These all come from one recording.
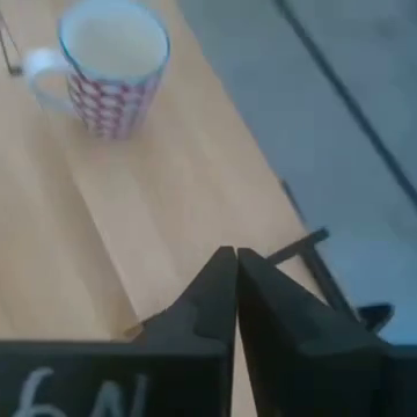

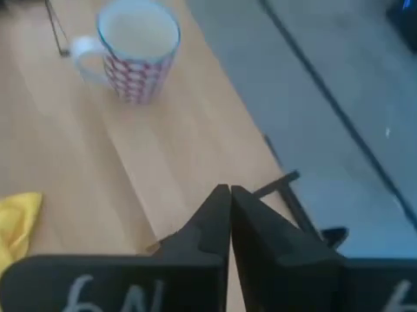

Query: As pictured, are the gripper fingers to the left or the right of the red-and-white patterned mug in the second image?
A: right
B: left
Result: A
